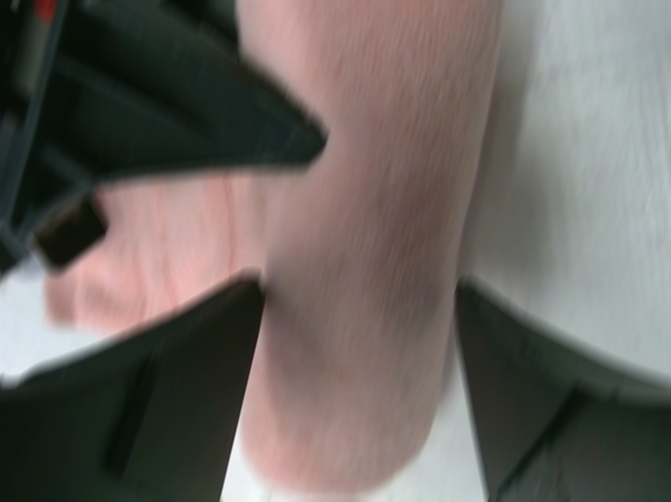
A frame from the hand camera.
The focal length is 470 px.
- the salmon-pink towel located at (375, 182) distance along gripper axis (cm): 2.0
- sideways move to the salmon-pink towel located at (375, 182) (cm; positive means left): -0.6
